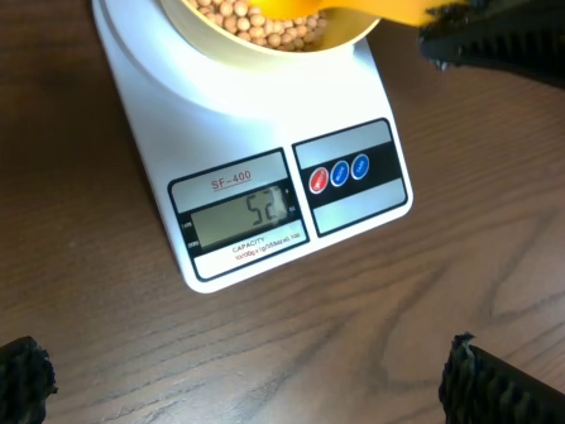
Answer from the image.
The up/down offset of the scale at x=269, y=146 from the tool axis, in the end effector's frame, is 1.1 centimetres up.
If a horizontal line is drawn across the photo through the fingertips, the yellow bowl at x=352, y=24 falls above it.
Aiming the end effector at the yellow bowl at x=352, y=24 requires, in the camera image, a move up.
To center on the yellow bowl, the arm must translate right.
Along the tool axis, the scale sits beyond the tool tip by 15.0 centimetres.
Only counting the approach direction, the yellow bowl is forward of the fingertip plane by 15.1 centimetres.
